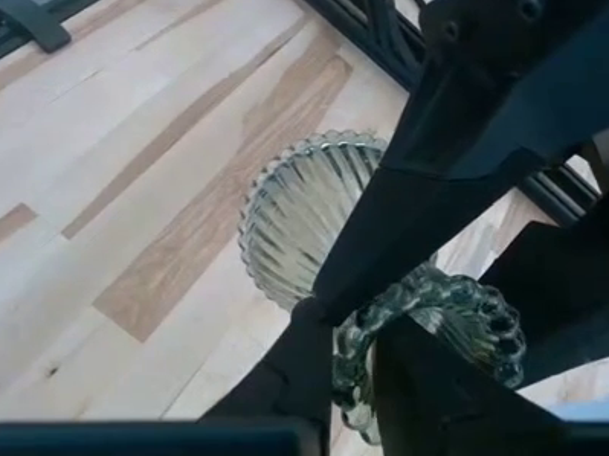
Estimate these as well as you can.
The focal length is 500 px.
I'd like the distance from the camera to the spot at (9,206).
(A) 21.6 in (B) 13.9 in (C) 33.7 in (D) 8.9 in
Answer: (B)
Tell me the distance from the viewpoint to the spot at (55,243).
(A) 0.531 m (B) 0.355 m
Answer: (B)
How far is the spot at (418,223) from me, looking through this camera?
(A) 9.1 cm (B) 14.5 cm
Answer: (A)
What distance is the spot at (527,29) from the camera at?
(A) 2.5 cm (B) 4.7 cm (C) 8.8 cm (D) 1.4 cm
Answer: (C)
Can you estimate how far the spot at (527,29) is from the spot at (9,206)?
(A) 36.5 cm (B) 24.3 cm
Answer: (A)
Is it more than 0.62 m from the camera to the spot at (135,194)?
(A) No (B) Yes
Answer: (A)
